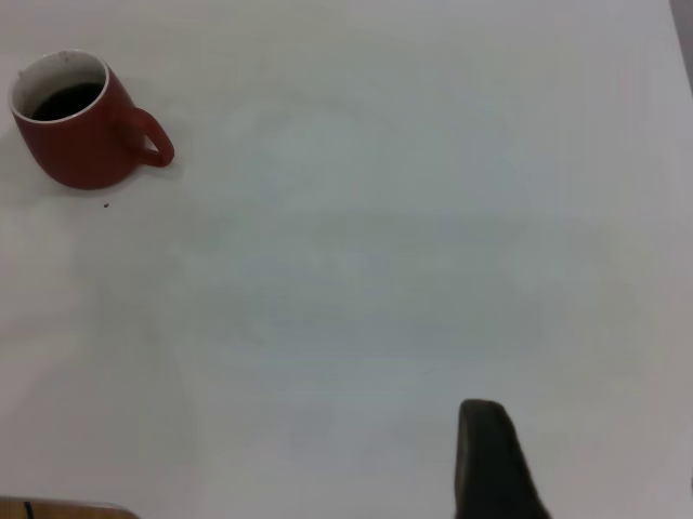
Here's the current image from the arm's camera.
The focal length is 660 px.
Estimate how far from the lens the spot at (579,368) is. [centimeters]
~49.5cm
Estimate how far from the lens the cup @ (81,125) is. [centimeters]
~51.5cm
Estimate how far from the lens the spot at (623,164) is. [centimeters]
~58.7cm
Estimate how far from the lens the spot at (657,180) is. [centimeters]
~57.8cm
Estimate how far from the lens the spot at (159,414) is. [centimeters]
~48.0cm
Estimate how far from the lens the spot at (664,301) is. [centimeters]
~52.2cm
